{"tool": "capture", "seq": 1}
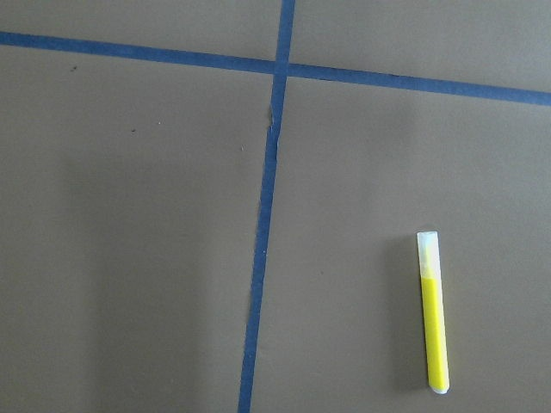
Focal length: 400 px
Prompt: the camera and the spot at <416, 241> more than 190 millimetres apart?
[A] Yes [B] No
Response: A

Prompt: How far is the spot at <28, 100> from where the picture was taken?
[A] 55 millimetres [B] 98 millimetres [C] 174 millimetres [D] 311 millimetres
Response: D

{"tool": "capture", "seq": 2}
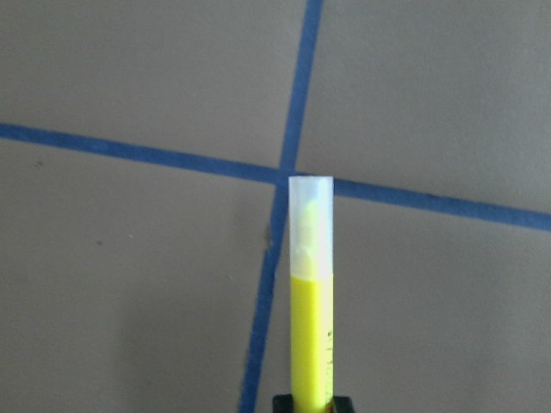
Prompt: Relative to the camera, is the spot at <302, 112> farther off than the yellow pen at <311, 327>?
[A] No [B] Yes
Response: B

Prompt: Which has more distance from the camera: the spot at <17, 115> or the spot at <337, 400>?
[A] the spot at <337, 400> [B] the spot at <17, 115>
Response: B

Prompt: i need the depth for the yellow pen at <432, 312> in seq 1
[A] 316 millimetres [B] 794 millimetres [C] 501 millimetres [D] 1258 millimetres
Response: A

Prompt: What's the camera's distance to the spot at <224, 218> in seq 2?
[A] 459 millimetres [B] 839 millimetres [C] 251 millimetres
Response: C

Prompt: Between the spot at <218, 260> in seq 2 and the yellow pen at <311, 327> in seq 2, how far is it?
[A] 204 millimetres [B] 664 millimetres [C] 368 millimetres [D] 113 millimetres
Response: D

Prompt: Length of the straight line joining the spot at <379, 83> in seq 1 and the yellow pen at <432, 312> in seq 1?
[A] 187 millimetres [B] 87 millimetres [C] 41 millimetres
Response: A

